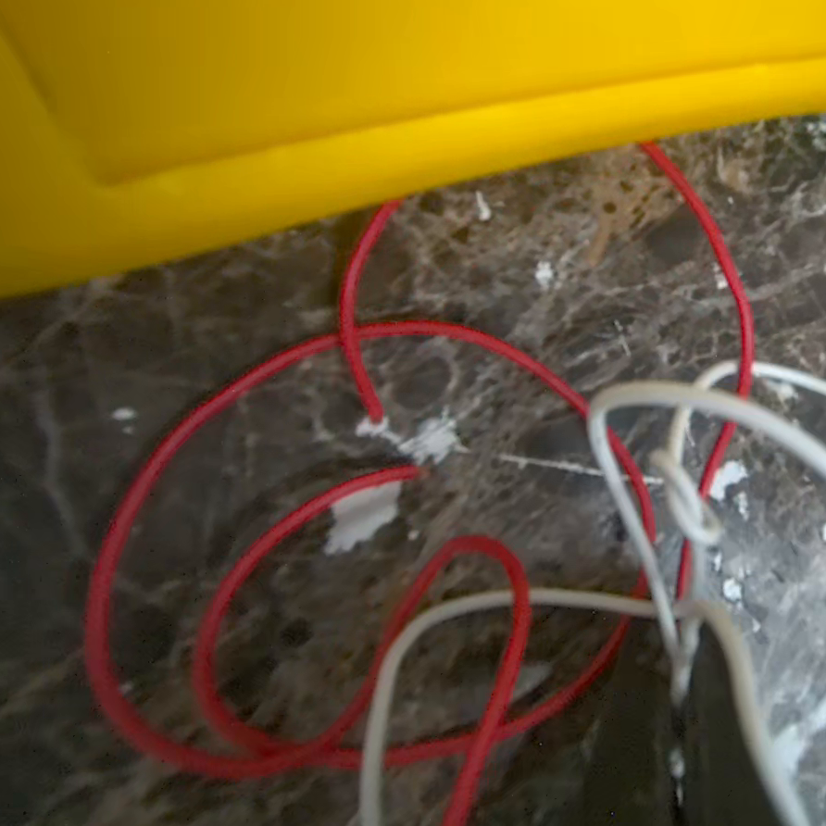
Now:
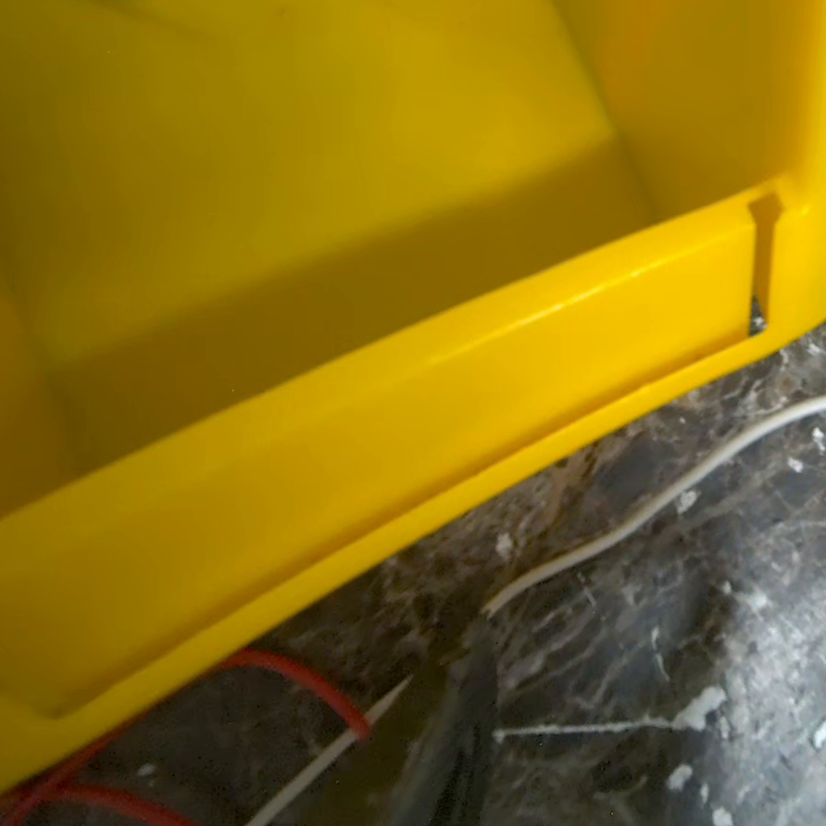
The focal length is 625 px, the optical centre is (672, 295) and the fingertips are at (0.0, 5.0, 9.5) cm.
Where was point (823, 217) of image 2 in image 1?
out of view
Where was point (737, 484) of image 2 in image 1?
[776, 275]
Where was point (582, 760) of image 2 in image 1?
[603, 505]
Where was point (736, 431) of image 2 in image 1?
[780, 224]
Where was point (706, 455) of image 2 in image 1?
[749, 239]
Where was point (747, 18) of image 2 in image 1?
out of view
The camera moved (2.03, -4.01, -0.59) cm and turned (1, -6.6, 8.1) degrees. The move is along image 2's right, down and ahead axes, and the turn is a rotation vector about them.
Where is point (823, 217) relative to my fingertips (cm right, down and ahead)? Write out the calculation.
In image 1: out of view, so can't triangulate
Estimated depth ≈ 8.5 cm
Right of the camera = (x - centre x) × depth / focal length = (823 - 672) × 8.5 / 625 = 2.1 cm
Down from the camera = (y - centre y) × depth / focal length = (217 - 295) × 8.5 / 625 = -1.1 cm
Offset = (right, down, depth) - fingertips = (2.1, -1.1, 8.5) - (0.0, 5.0, 9.5) = (2.1, -6.1, -1.0) cm
Is that point where the fingertips would close? no
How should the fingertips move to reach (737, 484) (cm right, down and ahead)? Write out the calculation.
In image 1: (776, 275)
Lens distortion: small
Without the rotation = (776, 275) rotated by (-1, 6.6, -8.1) degrees = (848, 266)
Shift in y = 266 - 484 = -218 px
Pixels from centre = 266 - 295 = -29 px
Depth = (focal length × move down - pixels from centre × move ahead) / shift = (625 × (-4.01) - (-29) × (-0.59)) / (-218) = (-2506.25 - 17.11) / (-218) = -2523.36 / (-218) = 11.6 cm
Right of the camera ≈ 1.2 cm
Down from the camera ≈ 3.3 cm
Offset = (right, down, depth) - fingertips = (1.2, 3.3, 11.6) - (0.0, 5.0, 9.5) = (1.2, -1.7, 2.1) cm
Is that point where the fingertips would close? no
